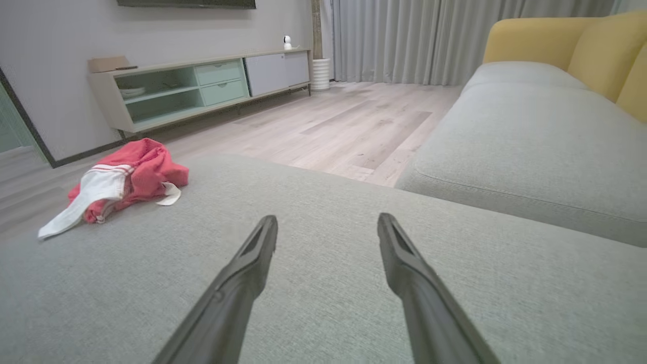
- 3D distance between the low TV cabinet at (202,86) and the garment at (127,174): 183.9 centimetres.
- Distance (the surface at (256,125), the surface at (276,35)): 137.7 centimetres.
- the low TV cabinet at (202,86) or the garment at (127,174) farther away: The low TV cabinet.
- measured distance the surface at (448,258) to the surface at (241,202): 26.5 centimetres.
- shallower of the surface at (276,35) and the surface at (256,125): The surface at (256,125).
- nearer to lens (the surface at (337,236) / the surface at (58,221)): The surface at (337,236).
